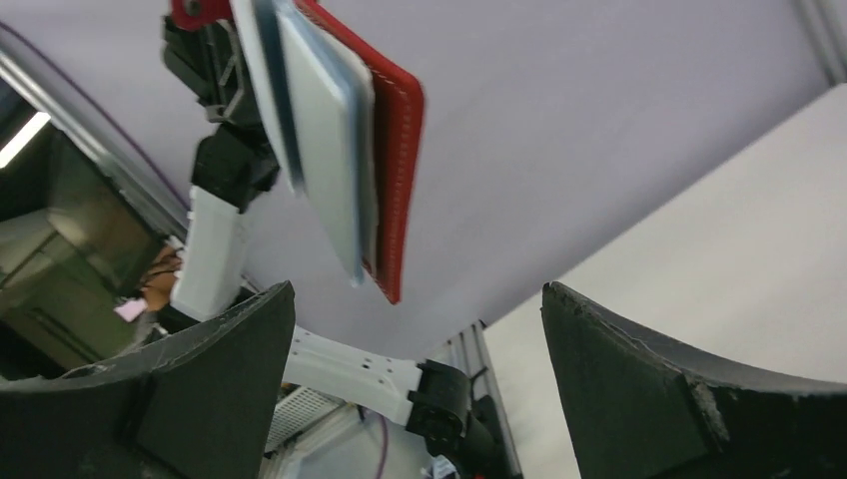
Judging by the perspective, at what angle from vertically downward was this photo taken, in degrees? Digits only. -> 74
